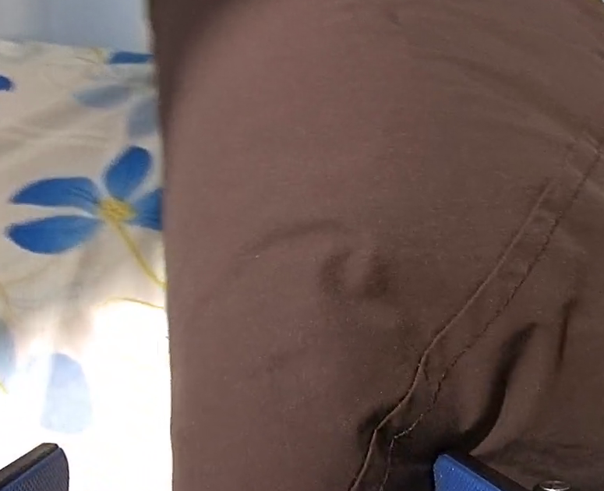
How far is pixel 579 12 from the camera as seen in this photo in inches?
10.34

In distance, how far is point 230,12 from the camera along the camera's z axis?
0.246 meters

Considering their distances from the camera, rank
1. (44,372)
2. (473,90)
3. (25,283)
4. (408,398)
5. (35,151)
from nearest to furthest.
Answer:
(408,398) → (473,90) → (44,372) → (25,283) → (35,151)

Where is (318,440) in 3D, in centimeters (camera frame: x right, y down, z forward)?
(0.4, 4.3, 12.5)

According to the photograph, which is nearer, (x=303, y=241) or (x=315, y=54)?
(x=303, y=241)

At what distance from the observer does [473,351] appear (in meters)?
0.133

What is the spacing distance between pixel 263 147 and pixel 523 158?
76 mm

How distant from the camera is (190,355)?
14.4 cm

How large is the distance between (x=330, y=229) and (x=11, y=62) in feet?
1.227

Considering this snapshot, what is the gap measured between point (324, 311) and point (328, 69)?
88mm

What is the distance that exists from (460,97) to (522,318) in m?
0.072

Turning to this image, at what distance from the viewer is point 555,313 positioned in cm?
13.6

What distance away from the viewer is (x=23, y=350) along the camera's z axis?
0.214 metres

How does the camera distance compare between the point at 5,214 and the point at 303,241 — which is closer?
the point at 303,241

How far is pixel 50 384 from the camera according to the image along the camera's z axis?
0.205 m

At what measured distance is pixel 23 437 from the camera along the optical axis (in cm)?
18.6

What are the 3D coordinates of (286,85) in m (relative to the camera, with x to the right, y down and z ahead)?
(-0.004, -0.053, 0.186)

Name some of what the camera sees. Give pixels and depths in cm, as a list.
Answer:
- bulky dark brown garment [440, 229]: 14.3 cm
